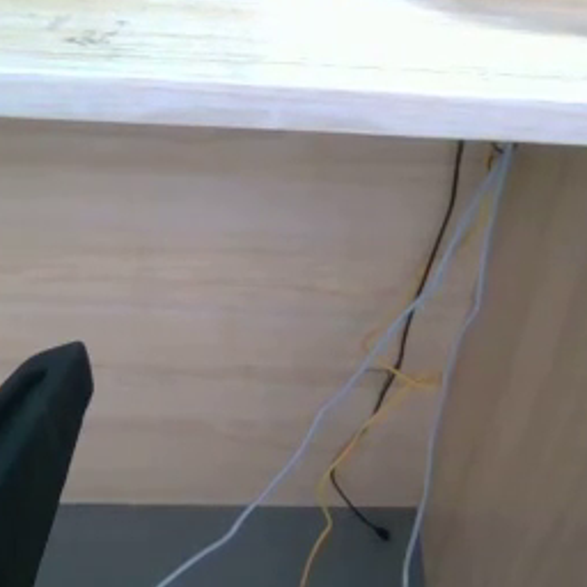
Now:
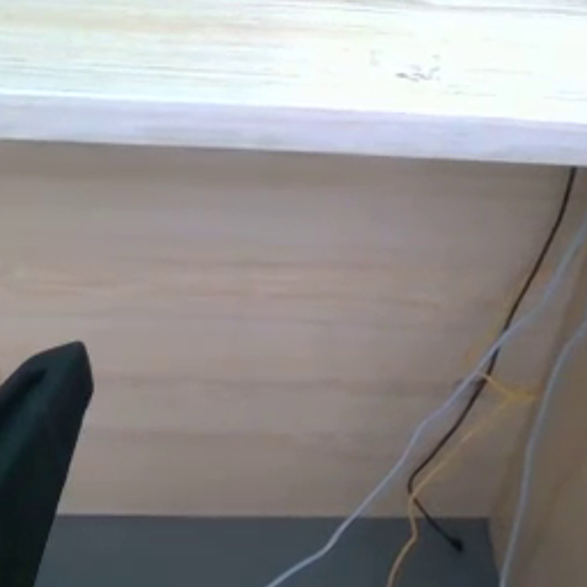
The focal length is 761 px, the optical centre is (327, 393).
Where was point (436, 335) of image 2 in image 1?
[341, 323]
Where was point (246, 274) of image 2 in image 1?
[143, 259]
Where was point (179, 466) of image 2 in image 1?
[102, 453]
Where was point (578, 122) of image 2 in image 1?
[223, 82]
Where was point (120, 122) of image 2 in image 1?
out of view
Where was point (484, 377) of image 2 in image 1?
[388, 364]
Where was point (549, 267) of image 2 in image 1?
[443, 253]
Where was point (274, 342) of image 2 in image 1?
[179, 329]
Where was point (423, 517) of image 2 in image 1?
[344, 506]
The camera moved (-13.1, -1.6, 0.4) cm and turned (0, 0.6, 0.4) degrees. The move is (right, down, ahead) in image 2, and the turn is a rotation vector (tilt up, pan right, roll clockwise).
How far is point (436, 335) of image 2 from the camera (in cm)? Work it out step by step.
Same point in image 1: (341, 323)
Lens distortion: small
With the camera's turn undone = (341, 323) rotated by (0, -0.6, -0.4) degrees = (333, 323)
Shift in x = 333 - 436 = -103 px
Pixels from centre = 333 - 327 = 6 px
Depth = (focal length * move right - pixels from centre * move ahead) / shift = (761 * (-13.1) - 6 * 0.4) / (-103) = (-9969.1 - 2.4) / (-103) = -9971.5 / (-103) = 96.8 cm
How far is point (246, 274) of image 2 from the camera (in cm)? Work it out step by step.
Same point in image 1: (143, 259)
Lens distortion: small
With the camera's turn undone = (143, 259) rotated by (0, -0.6, -0.4) degrees = (134, 260)
Shift in x = 134 - 246 = -112 px
Pixels from centre = 134 - 327 = -193 px
Depth = (focal length * move right - pixels from centre * move ahead) / shift = (761 * (-13.1) - (-193) * 0.4) / (-112) = (-9969.1 - (-77.2)) / (-112) = -9891.9 / (-112) = 88.3 cm
